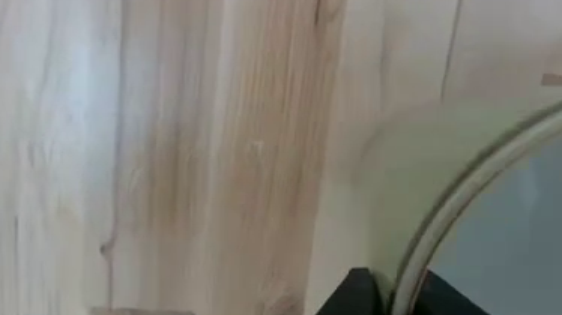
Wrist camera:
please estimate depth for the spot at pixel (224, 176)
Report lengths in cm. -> 19.2 cm.
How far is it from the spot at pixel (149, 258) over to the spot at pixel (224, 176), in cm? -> 4.4 cm.
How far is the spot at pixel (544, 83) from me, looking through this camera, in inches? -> 7.7 in.
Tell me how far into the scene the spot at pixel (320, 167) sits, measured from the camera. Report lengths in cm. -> 19.4 cm.
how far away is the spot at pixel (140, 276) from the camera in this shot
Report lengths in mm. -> 194 mm.
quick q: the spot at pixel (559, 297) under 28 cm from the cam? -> Yes.
